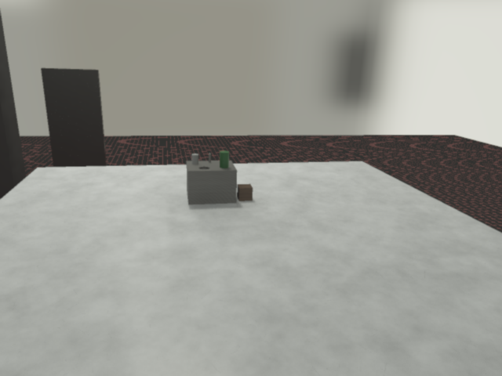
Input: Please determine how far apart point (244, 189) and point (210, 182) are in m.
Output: 0.085
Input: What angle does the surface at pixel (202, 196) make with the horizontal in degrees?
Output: 90
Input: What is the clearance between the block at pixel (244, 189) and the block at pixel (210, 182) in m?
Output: 0.008
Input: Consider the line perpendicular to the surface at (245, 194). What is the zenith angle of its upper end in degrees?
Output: 90
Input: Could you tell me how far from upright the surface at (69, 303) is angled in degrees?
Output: 90
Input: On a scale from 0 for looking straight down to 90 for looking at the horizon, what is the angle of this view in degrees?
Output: 72
